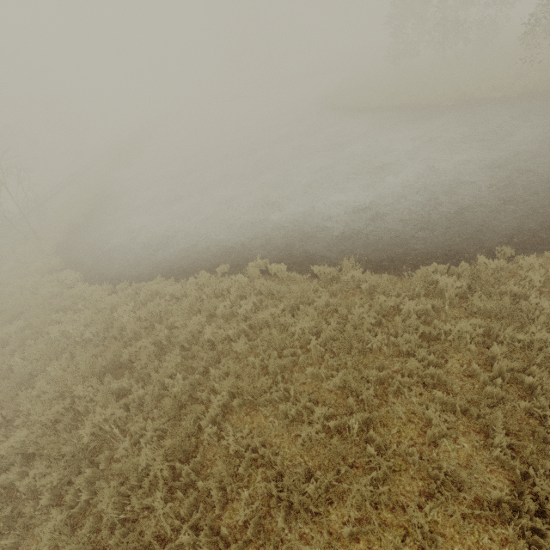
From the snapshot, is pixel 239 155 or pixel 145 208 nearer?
pixel 145 208

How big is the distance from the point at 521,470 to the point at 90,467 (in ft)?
22.7

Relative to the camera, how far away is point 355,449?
4051 mm

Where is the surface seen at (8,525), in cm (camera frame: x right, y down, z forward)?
(-462, 433, 476)

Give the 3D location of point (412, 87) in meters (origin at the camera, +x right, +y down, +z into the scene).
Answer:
(10.13, -13.79, 20.20)

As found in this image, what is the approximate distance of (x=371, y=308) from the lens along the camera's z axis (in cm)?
593

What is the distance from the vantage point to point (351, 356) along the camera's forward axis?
219 inches

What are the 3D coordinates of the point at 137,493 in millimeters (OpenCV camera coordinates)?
(-2346, 3744, 4707)

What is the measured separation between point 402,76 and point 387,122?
11.8 meters

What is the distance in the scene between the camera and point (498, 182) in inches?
356

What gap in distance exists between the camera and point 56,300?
9.85m

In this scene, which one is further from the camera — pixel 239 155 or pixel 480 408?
pixel 239 155

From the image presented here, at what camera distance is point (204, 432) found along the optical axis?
16.9ft

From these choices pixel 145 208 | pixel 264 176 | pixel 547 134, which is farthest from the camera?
pixel 145 208

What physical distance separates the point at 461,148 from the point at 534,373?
10.9 m

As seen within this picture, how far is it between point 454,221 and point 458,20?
71.5 ft

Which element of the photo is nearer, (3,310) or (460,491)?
(460,491)

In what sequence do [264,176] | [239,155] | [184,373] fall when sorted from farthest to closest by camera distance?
[239,155], [264,176], [184,373]

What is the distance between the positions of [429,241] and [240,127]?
28.3 metres
